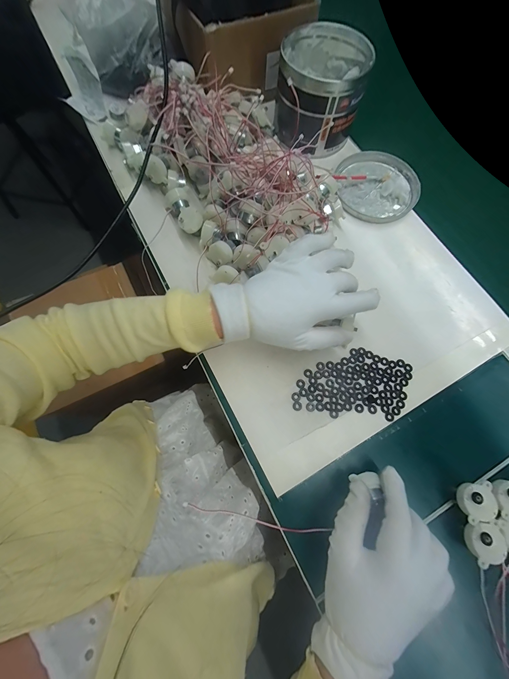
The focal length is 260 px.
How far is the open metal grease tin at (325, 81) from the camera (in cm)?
39.5
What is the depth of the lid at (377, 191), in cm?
40.6
